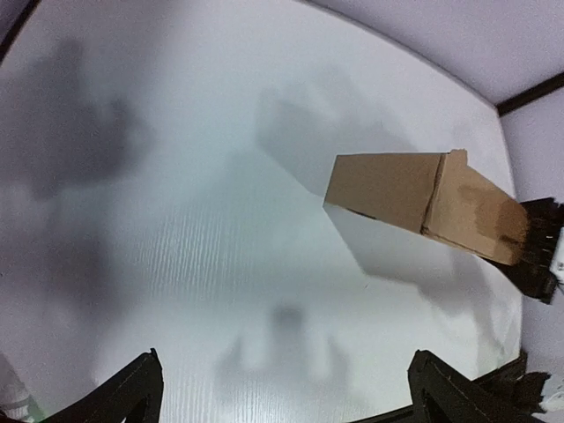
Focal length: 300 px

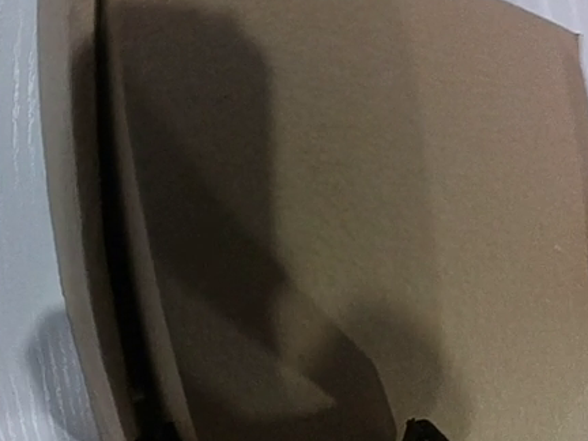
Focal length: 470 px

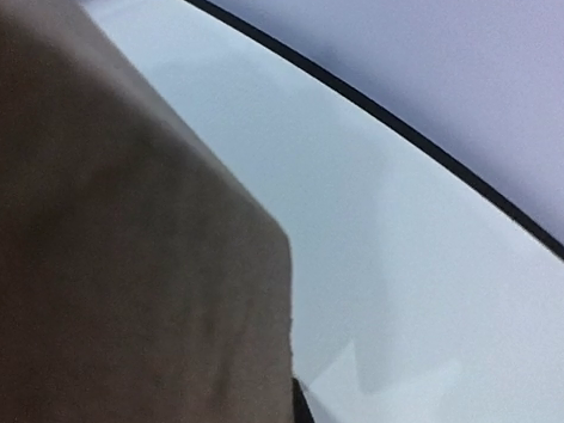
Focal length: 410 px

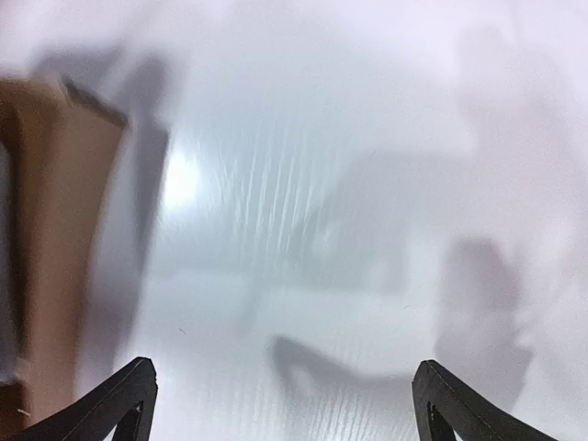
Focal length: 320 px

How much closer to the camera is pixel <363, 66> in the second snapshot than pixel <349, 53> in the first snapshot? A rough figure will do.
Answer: 370 millimeters
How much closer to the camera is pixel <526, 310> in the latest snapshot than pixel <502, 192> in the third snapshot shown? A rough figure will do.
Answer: 253 millimeters
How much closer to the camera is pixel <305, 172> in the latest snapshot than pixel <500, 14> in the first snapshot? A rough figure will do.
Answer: 267 millimeters
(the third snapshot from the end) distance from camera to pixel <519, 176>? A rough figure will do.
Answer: About 155 millimeters
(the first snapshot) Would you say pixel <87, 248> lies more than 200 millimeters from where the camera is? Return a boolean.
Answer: True
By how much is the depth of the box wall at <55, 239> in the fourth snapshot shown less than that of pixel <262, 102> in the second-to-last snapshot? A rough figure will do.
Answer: 258 millimeters
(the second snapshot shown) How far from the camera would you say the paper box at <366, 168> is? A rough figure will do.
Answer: About 107 millimeters
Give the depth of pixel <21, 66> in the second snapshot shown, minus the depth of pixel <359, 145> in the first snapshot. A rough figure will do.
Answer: -320 millimeters
